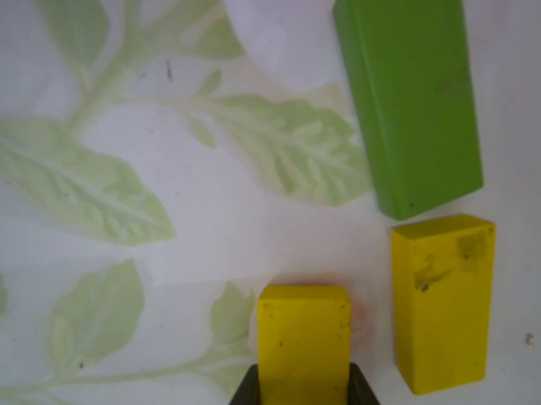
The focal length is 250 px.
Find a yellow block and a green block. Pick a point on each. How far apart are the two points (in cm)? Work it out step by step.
Yellow block: pixel (444, 248), depth: about 8.4 cm
Green block: pixel (403, 44), depth: about 7.0 cm
Offset across the image: about 5.7 cm
Depth offset = 8.4 - 7.0 = 1.4 cm
Total distance = sqrt(offset across the image^2 + depth offset^2) = sqrt(5.7^2 + 1.4^2) = 5.9 cm
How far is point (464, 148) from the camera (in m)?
0.079
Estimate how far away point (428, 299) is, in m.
0.088
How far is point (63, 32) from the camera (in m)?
0.072
